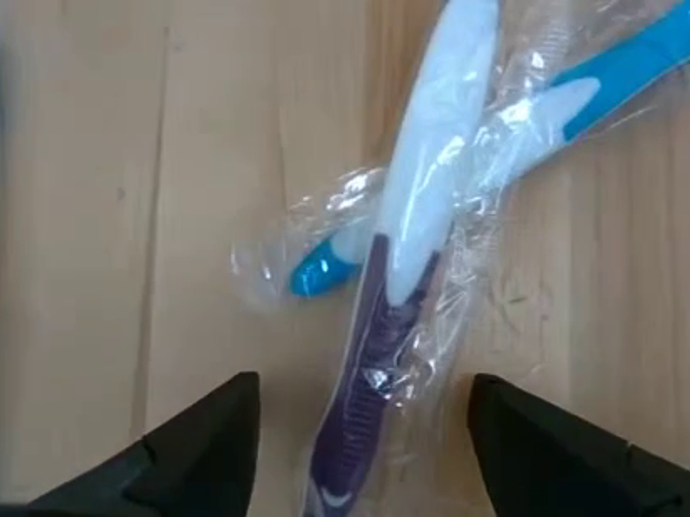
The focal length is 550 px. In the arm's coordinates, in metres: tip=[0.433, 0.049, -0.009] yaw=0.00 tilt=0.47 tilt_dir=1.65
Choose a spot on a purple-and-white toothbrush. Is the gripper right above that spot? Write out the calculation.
Purple-and-white toothbrush: pixel (379, 318)
Going straight down, the gripper lands at: (369, 396)
Offset right in the image ≈ 0.001 m
Offset up in the image ≈ 0.015 m
Image right, in the arm's axes = (cos(yaw), sin(yaw)) = (cos(0.00), sin(0.00)) = (1.000, 0.000)
Image up, in the arm's axes = (-sin(yaw), cos(yaw)) = (0.000, 1.000)
Move = offset right × image right + offset up × image up = 0.001 × (1.000, 0.000) + 0.015 × (0.000, 1.000) = (0.001, 0.015) m
Goal = tip + move = (0.433, 0.049) + (0.001, 0.015) = (0.434, 0.064) m
Length of the move = √(0.001² + 0.015²) = 0.015 m
Lined up (within 0.02 m)? 0.015 < 0.02, so yes
